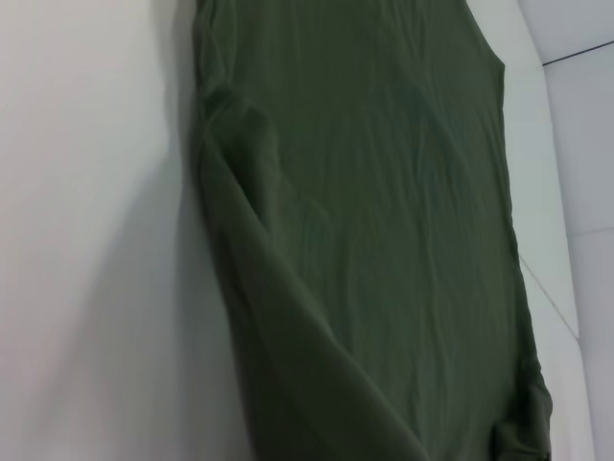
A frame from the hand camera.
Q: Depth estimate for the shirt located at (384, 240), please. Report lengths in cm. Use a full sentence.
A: The shirt located at (384, 240) lies at roughly 37.1cm from the camera.
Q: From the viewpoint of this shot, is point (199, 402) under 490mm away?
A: Yes
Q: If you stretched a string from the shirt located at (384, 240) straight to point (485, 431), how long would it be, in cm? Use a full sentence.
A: Between the shirt located at (384, 240) and point (485, 431), the distance is 19.8cm.
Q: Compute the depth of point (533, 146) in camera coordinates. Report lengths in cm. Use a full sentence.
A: Point (533, 146) lies at roughly 93.1cm from the camera.
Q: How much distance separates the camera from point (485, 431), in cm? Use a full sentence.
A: The distance between the lens and point (485, 431) is 46.2cm.
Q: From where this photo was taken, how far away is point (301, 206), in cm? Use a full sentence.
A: Along the camera's viewing axis, point (301, 206) is 28.7cm out.
